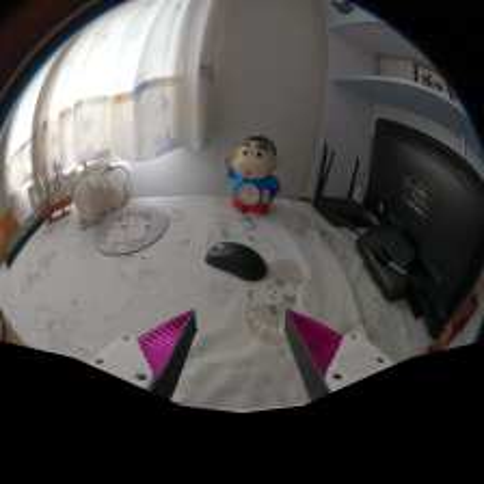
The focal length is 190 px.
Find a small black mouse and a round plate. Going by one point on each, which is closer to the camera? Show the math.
Small black mouse: pixel (238, 260), depth ≈ 35.6 cm
Round plate: pixel (128, 230), depth ≈ 43.5 cm
Depths: 35.6 < 43.5
Answer: small black mouse
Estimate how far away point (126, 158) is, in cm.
62.3
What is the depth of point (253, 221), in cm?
51.3
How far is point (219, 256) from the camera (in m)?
0.366
